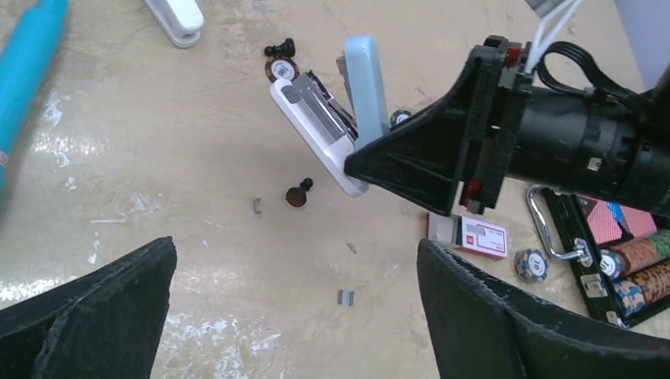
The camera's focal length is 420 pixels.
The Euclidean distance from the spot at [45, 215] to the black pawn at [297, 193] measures 21.1cm.
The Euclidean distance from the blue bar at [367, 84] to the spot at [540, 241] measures 40.4cm.
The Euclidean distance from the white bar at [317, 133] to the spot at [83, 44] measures 25.1cm.
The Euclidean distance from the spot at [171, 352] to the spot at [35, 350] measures 29.6cm.
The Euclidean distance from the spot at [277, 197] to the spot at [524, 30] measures 53.7cm.
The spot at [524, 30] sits 69.8cm from the camera.
